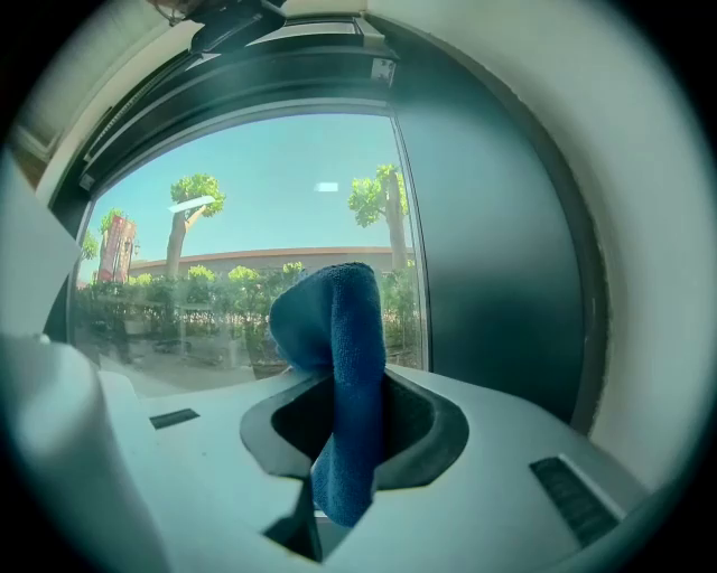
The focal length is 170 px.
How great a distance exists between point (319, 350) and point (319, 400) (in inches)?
1.33

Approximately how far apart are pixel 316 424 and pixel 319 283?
79mm

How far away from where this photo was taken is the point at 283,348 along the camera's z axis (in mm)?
107

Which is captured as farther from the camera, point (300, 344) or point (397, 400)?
point (300, 344)

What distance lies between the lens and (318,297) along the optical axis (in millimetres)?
103

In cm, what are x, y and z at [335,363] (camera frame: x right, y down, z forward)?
(-1.3, 4.4, 8.7)

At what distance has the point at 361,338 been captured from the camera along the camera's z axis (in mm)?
87

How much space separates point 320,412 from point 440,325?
4.24 inches

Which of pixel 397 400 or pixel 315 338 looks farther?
pixel 315 338

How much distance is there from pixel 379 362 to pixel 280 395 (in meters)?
0.051

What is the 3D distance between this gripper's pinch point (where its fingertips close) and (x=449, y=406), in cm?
6.9

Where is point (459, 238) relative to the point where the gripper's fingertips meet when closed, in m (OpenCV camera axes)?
(0.082, -0.086, 0.006)

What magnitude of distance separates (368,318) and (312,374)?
0.045m

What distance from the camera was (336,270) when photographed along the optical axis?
0.327 ft

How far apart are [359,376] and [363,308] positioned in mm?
37

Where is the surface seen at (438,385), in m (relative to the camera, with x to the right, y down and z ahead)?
(0.038, 0.049, 0.070)

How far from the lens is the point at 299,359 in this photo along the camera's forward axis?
10.7 centimetres

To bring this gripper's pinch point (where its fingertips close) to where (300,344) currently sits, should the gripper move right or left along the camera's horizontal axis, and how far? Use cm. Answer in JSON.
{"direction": "left", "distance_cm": 3.2}

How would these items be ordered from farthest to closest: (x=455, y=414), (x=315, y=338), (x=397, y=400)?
(x=315, y=338) → (x=397, y=400) → (x=455, y=414)

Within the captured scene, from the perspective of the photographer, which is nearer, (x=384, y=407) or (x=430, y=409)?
(x=430, y=409)

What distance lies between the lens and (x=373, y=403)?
7.9cm

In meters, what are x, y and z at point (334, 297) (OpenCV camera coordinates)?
(-0.014, 0.008, 0.096)

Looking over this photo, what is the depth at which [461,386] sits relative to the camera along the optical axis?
0.066 m

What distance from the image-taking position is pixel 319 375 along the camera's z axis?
8.5 centimetres

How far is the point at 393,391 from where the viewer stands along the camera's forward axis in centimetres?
7.8

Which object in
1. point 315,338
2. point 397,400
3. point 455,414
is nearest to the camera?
point 455,414
